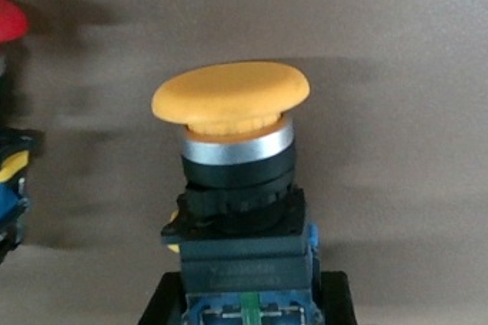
Input: camera to the yellow button at pixel (x=227, y=99) distance pls
Measure in cm.
Output: 12.8 cm
Input: What would the yellow button at pixel (x=227, y=99) measure tip to tip (cm)?
Output: 3.8 cm
